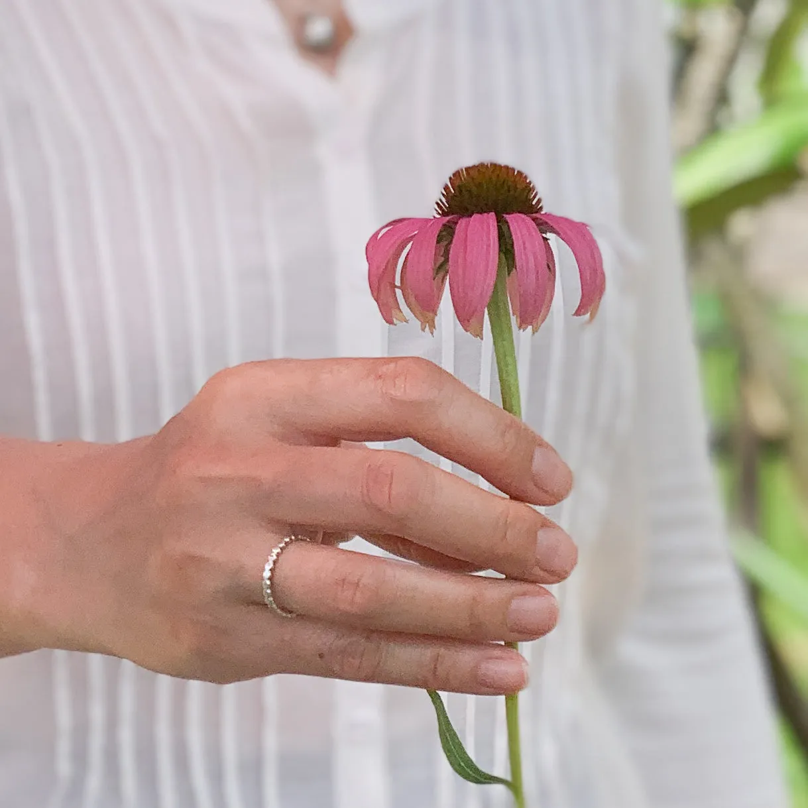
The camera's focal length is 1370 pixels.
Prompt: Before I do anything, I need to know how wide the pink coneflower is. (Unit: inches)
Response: 2.3 inches

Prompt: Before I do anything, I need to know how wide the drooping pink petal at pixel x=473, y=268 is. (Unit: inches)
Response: 0.5 inches

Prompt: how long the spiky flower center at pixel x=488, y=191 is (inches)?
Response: 1.0 inches

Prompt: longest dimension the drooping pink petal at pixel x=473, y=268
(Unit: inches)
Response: 1.1 inches

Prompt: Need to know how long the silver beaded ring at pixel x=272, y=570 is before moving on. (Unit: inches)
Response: 0.8 inches

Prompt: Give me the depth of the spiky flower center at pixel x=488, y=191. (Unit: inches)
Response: 13.6 inches

